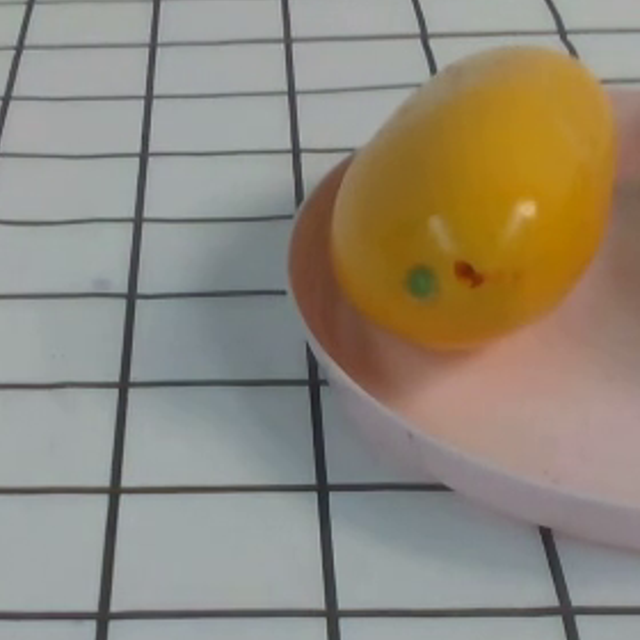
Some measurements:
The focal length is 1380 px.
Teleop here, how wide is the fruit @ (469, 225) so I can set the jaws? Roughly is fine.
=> about 58mm
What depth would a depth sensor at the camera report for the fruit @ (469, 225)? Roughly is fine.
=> about 298mm
